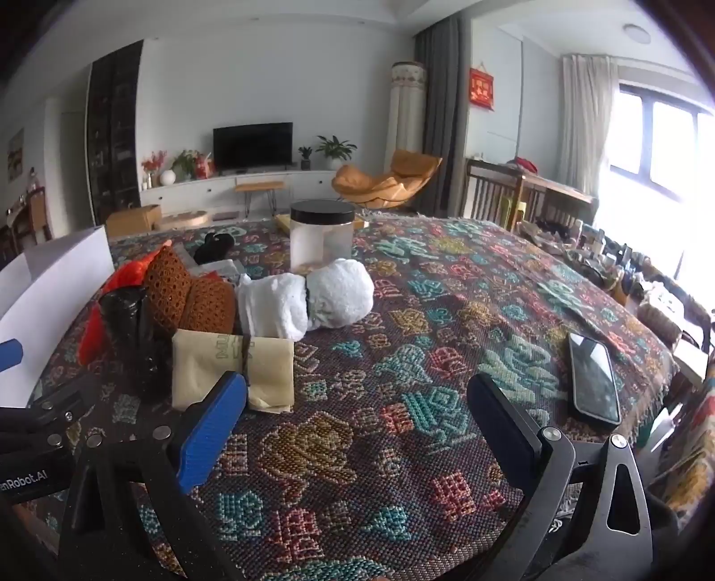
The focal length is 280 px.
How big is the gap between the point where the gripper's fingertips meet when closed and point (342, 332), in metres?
0.183

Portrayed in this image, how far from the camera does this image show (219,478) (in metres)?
0.149

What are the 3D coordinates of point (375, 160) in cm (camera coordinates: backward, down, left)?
(-283.9, -152.3, -24.2)

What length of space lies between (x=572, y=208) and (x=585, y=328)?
3.057 m

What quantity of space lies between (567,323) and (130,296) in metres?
0.544

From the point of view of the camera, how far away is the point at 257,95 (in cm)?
220.3

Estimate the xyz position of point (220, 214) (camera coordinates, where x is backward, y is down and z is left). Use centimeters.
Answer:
(-252.0, -83.2, 135.9)

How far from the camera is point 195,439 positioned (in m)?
0.065

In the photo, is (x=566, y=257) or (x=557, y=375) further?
(x=566, y=257)

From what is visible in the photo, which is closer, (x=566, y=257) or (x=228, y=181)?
(x=566, y=257)

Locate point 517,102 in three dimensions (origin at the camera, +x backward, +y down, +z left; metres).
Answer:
(-1.981, -2.035, -1.719)

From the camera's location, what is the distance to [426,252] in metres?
0.532

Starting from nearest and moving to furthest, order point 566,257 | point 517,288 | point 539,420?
point 539,420 → point 517,288 → point 566,257

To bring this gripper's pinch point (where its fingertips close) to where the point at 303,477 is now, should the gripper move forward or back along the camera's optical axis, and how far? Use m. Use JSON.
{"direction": "forward", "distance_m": 0.033}

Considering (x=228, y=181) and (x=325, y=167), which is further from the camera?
(x=325, y=167)

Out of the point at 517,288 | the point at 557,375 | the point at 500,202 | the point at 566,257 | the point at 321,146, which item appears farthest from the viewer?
the point at 321,146

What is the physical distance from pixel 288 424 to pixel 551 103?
12.628ft

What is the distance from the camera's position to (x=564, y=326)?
0.332m

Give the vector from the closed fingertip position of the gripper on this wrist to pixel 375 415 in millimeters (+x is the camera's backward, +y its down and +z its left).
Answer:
(-85, 62, -17)

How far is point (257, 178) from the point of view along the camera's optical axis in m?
2.513

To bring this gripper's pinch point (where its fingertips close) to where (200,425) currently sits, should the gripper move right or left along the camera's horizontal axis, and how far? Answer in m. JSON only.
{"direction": "left", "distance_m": 0.049}

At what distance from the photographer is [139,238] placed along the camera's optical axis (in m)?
0.558

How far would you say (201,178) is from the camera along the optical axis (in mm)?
2391

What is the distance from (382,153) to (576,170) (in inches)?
91.70

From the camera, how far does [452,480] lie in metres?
0.160

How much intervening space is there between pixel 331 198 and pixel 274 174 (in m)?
0.656

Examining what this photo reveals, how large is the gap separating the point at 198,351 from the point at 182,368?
0.066ft
